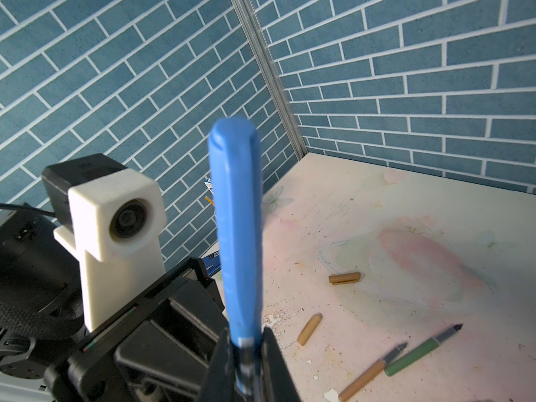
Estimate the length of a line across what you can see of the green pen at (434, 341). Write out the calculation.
Actual span ≈ 12.7 cm
Edge pixels: (386, 373), (462, 324)
Span in the image = sqrt((462 - 386)^2 + (373 - 324)^2) = 90 px
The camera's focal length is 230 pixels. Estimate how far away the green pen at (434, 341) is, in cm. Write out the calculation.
Distance = focal length * actual span / span in the image = 230 * 12.7 / 90 = 32.5 cm
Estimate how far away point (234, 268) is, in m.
0.07
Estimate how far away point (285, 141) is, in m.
0.81
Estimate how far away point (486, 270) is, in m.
0.35
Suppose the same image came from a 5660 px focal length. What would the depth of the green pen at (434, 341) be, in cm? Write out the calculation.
Distance = focal length * actual span / span in the image = 5660 * 12.7 / 90 = 798.7 cm
